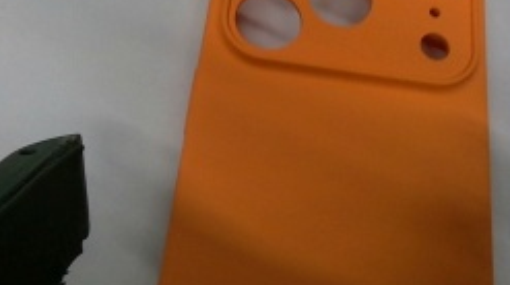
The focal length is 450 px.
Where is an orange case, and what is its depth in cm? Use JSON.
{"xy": [327, 267], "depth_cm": 11.2}
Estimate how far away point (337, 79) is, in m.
0.127
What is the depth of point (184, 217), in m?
0.114
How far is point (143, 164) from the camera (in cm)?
11.8
